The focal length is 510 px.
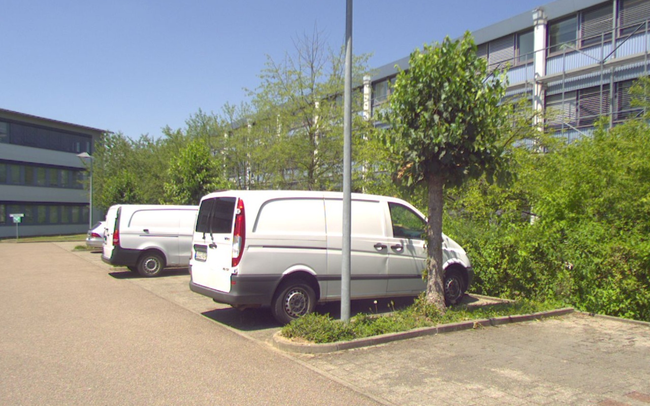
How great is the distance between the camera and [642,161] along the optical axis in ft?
27.3

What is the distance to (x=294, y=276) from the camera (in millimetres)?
7266

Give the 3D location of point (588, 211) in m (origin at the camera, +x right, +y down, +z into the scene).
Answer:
(5.06, 0.16, 9.79)

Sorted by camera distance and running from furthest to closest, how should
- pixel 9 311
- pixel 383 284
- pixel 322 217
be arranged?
pixel 9 311, pixel 383 284, pixel 322 217

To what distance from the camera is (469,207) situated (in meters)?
12.3

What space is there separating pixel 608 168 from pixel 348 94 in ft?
19.7

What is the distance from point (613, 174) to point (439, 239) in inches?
152

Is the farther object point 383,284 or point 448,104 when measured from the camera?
point 383,284

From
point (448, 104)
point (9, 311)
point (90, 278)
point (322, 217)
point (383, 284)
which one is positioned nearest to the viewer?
point (448, 104)

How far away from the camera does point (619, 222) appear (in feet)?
27.3

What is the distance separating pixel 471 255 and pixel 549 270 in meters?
1.36

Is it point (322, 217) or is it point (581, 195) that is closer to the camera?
point (322, 217)

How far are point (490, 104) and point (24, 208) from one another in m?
44.2

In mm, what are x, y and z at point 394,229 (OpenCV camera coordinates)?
(1122, 413, 8172)

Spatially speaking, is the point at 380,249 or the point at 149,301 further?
the point at 149,301

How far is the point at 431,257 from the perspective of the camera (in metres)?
8.48

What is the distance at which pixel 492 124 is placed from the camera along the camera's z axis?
733 cm

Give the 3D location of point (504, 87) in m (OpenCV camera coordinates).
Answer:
(2.48, -1.55, 7.08)

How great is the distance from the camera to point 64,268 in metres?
16.2

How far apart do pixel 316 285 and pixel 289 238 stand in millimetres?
809

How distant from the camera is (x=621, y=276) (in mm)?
7702

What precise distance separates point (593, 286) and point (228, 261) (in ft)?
19.1

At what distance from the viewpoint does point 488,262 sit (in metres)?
9.66
